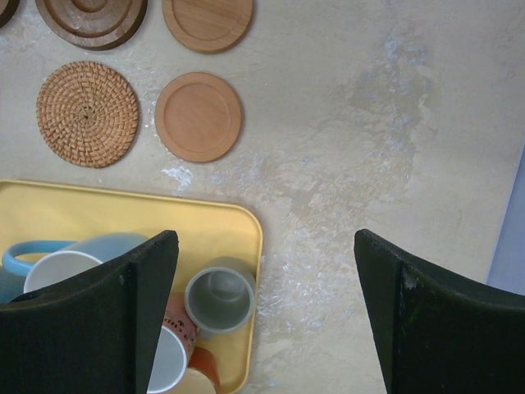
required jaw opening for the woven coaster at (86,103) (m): 0.108
